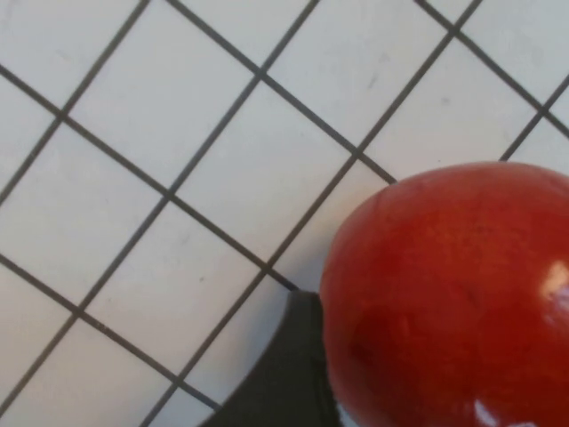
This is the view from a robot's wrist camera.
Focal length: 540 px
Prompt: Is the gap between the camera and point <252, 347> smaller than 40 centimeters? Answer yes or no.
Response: Yes

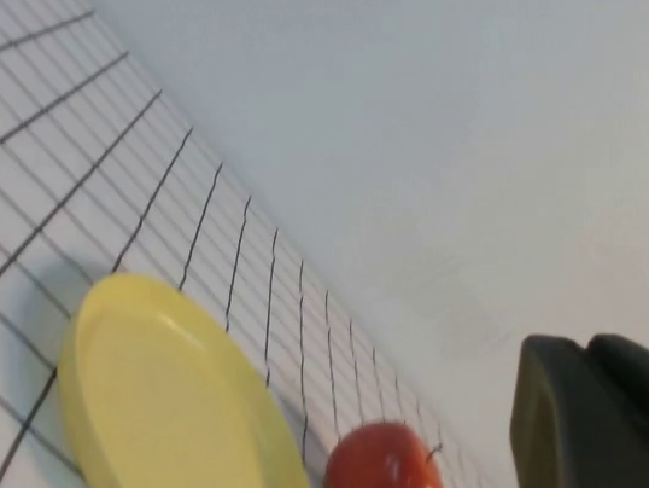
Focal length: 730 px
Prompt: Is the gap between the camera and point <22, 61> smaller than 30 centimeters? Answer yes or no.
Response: No

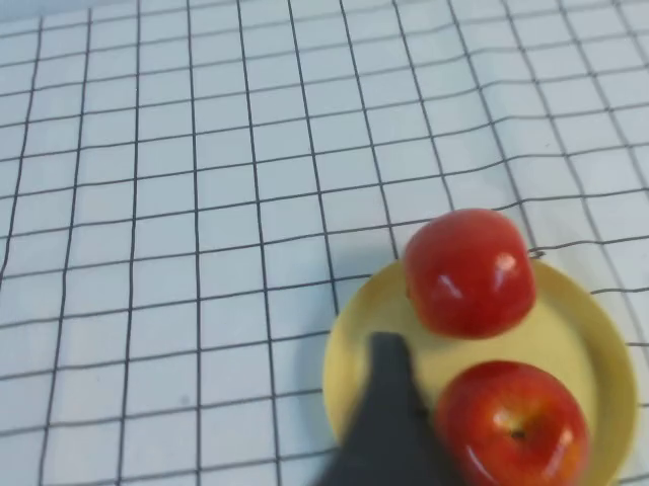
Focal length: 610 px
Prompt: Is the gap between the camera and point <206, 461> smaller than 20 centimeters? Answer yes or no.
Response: No

